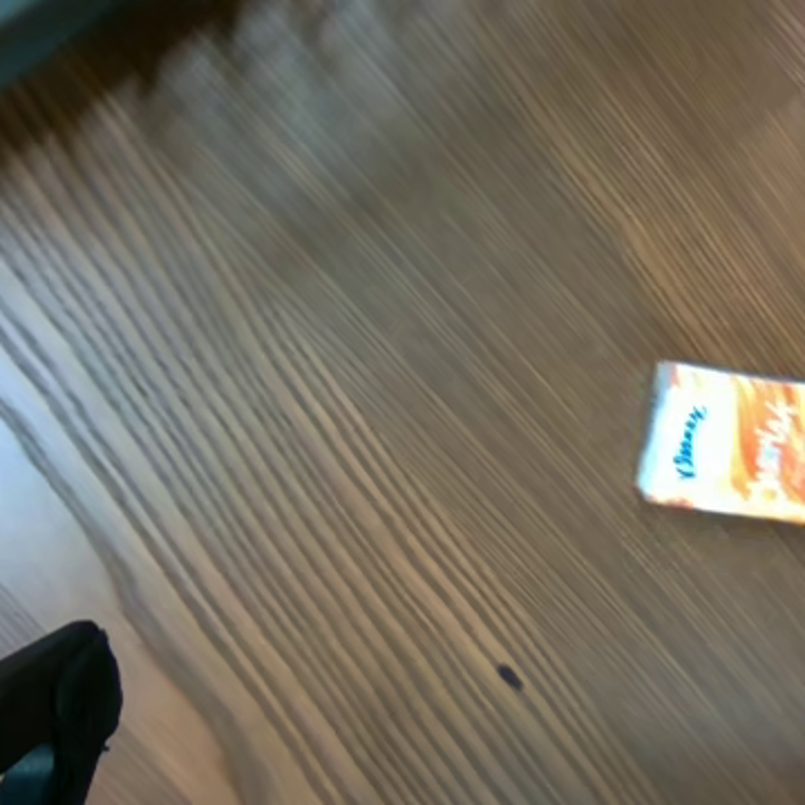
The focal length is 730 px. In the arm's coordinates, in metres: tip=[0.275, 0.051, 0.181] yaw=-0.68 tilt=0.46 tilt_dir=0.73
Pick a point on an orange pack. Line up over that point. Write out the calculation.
Orange pack: at (750, 434)
Going straight down, the gripper lands at: (439, 486)
Error right in the picture ≈ 0.112 m
Error up in the picture ≈ 0.022 m
Picture right, in the arm's axes = (cos(yaw), sin(yaw)) = (cos(-0.68), sin(-0.68)) = (0.778, -0.629)
Picture up, in the arm's axes = (-sin(yaw), cos(yaw)) = (0.629, 0.778)
Move = error right * picture right + error up * picture up = 0.112 * (0.778, -0.629) + 0.022 * (0.629, 0.778) = (0.101, -0.053) m
Goal = tip + move = (0.275, 0.051) + (0.101, -0.053) = (0.376, -0.002) m
Distance to move = sqrt(0.101^2 + (-0.053)^2) = 0.114 m
Lined up before moving (within 0.02 m)? 0.114 >= 0.02, so no
